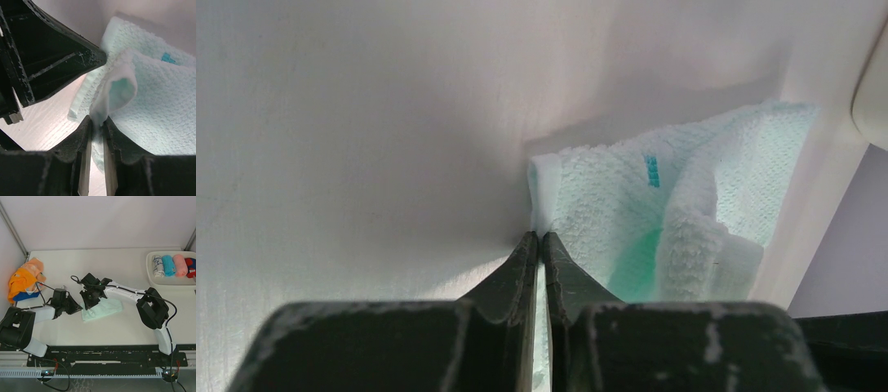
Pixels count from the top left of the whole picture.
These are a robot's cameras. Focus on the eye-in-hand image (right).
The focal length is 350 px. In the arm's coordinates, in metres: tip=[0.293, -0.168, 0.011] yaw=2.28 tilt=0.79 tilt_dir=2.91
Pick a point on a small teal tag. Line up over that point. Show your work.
Small teal tag: pixel (652, 170)
Spot straight below the gripper: (536, 236)
Gap right in the picture: about 0.062 m
Gap up in the picture: about 0.018 m
Picture right, in the arm's axes = (cos(yaw), sin(yaw)) = (cos(2.28), sin(2.28)) = (-0.651, 0.759)
Picture up, in the arm's axes = (-sin(yaw), cos(yaw)) = (-0.759, -0.651)
Move = gap right * picture right + gap up * picture up = 0.062 * (-0.651, 0.759) + 0.018 * (-0.759, -0.651) = (-0.054, 0.035) m
Target = tip + move = (0.293, -0.168) + (-0.054, 0.035) = (0.239, -0.133) m
Length of the move = sqrt((-0.054)^2 + 0.035^2) = 0.064 m
Already lined up (within 0.02 m)? 0.064 >= 0.02, so no
